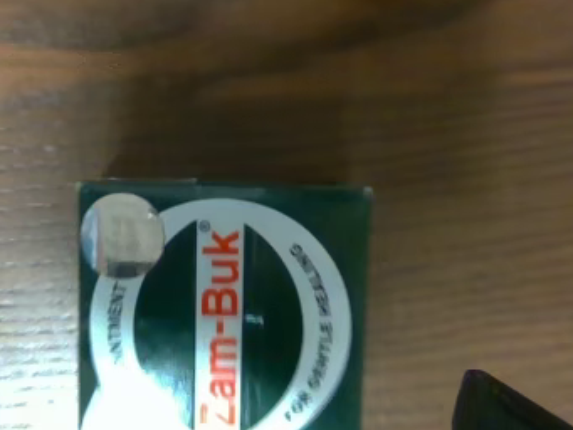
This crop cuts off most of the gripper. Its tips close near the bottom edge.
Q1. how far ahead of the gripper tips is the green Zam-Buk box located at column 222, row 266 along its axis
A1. 28 millimeters

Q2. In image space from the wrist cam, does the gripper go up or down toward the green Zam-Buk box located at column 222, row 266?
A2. up

